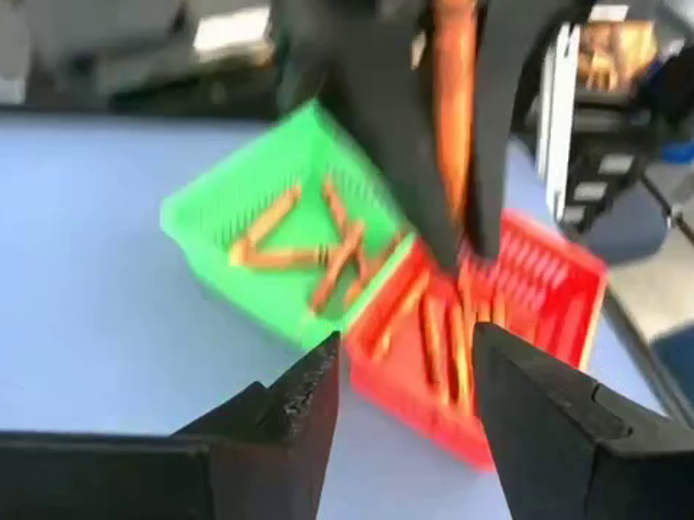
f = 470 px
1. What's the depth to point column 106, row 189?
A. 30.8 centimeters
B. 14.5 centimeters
A
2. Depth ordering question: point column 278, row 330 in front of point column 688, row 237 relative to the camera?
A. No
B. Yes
B
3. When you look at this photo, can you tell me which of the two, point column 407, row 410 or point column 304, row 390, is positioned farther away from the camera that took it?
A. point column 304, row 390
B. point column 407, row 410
B
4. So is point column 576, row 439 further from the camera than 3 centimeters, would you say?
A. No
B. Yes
B
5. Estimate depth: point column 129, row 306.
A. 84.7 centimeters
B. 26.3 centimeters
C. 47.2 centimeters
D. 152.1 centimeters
B
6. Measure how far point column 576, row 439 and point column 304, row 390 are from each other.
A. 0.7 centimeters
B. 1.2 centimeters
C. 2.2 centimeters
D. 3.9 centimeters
D
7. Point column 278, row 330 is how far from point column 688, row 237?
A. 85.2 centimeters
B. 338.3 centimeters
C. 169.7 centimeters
C
